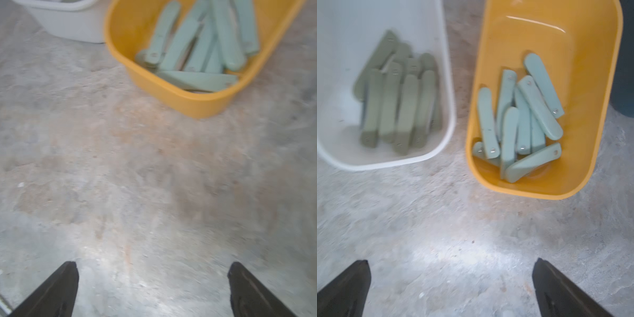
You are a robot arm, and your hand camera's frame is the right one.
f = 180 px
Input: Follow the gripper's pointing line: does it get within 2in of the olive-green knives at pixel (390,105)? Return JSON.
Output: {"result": false}
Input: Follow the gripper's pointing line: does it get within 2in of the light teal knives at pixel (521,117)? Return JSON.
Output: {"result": false}
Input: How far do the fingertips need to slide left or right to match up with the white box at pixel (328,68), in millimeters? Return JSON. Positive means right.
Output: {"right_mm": -165}
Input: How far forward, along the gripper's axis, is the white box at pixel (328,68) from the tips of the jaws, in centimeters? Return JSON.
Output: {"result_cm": 20.3}
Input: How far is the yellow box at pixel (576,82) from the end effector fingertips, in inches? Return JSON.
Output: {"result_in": 11.3}
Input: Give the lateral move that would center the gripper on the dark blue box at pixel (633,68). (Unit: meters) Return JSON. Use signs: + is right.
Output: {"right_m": 0.236}
